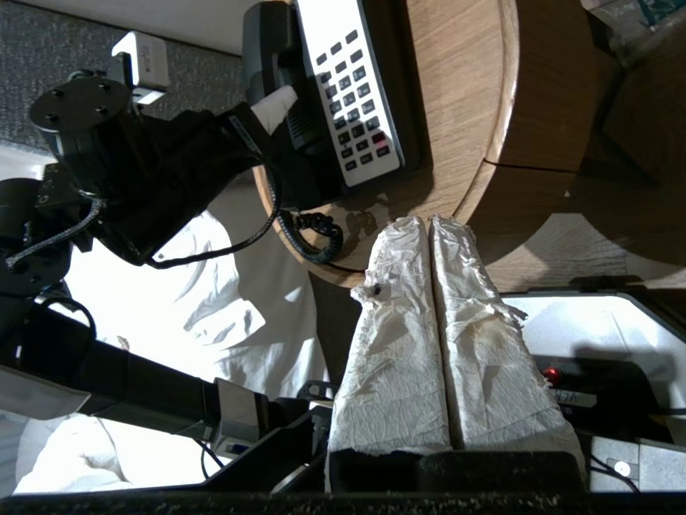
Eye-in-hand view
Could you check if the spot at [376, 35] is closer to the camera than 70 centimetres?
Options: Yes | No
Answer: Yes
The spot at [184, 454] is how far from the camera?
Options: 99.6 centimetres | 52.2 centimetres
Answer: 99.6 centimetres
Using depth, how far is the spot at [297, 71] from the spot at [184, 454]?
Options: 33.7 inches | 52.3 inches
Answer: 33.7 inches
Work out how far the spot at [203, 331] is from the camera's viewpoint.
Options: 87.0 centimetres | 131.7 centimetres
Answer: 87.0 centimetres
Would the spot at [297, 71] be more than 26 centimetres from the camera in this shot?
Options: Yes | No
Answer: Yes
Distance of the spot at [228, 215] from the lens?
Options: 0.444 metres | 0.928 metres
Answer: 0.928 metres
